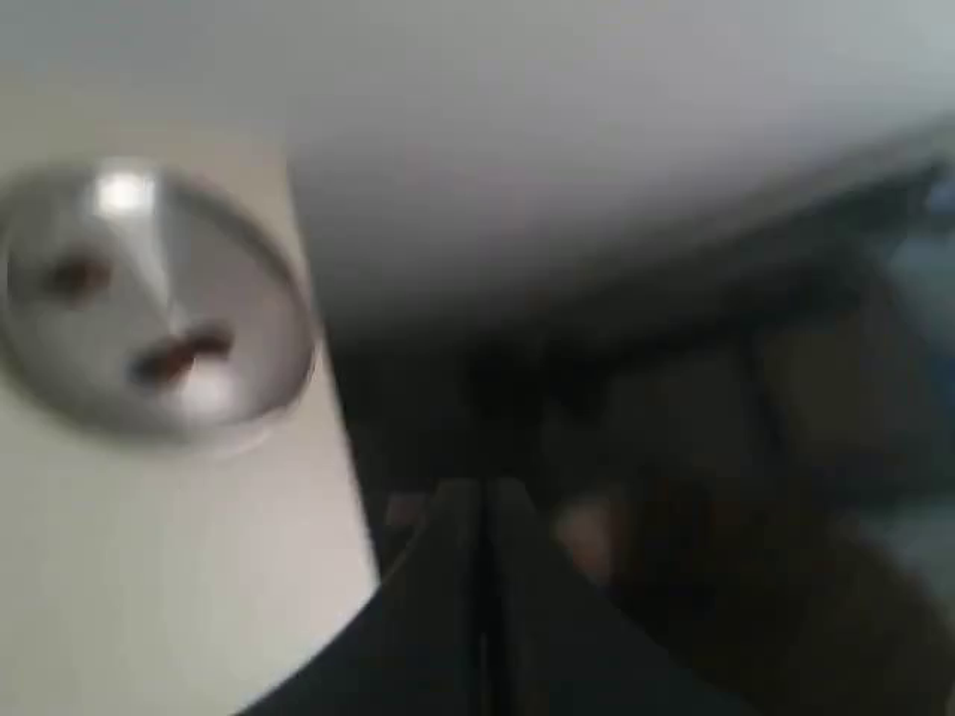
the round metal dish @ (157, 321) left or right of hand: left
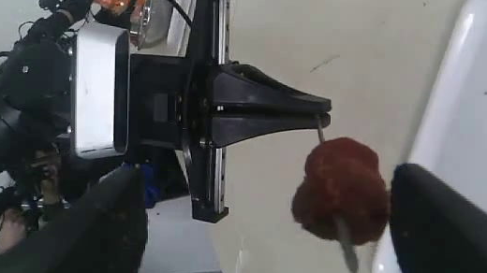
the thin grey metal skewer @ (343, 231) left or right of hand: right
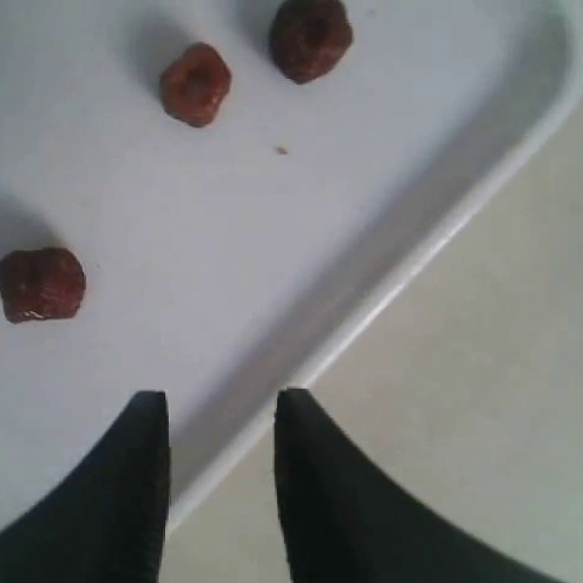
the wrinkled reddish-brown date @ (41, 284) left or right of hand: left
